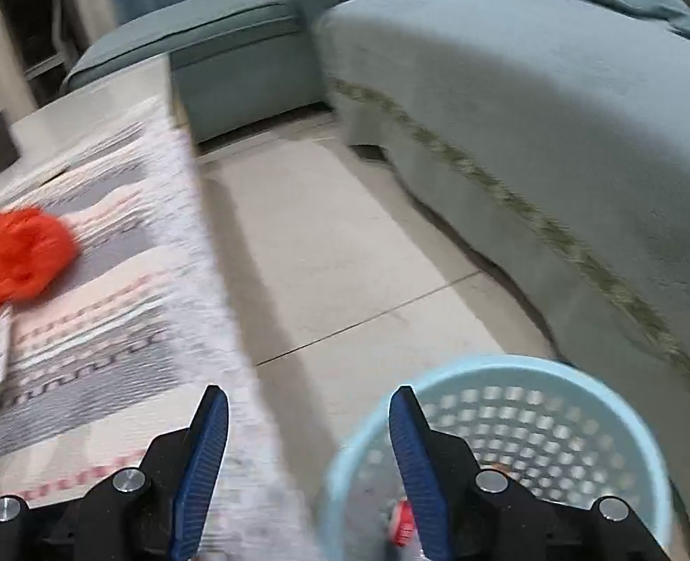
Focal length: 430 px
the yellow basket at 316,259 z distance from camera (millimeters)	not visible
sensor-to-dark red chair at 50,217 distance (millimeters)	not in the image
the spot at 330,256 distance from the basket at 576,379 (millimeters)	594
